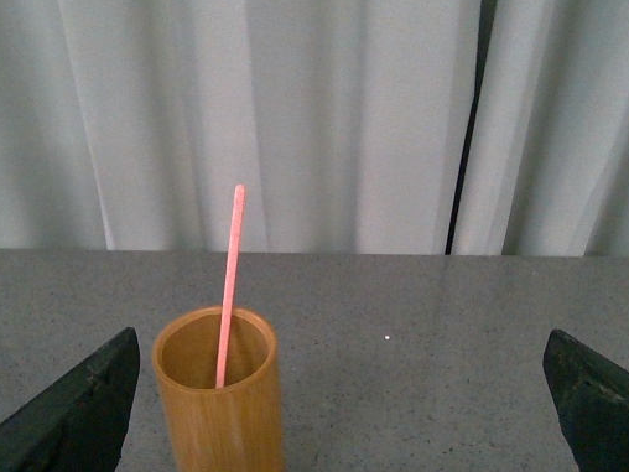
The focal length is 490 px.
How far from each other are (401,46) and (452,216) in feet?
0.799

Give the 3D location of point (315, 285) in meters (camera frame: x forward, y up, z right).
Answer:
(0.598, -0.060, 0.000)

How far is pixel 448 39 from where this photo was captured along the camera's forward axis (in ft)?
1.701

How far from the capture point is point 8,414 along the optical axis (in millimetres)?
422

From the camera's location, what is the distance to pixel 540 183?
0.644m

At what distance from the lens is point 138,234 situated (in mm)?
650

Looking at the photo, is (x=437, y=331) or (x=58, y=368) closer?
(x=58, y=368)

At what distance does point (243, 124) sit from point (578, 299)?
0.439 meters

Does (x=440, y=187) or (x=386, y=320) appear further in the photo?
(x=440, y=187)

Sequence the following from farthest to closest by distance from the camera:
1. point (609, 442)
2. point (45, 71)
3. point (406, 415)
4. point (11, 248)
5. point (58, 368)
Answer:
point (11, 248) → point (45, 71) → point (58, 368) → point (406, 415) → point (609, 442)

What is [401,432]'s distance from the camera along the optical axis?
1.374ft

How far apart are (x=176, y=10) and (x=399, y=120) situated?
278 millimetres

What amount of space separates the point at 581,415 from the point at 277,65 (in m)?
0.502

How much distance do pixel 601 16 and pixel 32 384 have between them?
688 millimetres

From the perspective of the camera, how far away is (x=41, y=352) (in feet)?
1.601

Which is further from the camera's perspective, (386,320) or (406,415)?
(386,320)

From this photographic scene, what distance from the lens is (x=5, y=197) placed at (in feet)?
2.036

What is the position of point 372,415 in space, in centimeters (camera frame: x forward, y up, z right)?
(43.3, -15.7, 5.0)

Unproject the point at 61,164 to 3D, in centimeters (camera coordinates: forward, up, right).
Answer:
(63.6, 9.6, -33.7)

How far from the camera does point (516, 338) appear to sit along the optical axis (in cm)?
52.4

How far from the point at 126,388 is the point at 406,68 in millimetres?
510

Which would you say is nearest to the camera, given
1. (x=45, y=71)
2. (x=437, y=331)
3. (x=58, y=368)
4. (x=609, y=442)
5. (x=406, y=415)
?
(x=609, y=442)

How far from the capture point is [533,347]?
51.3 cm
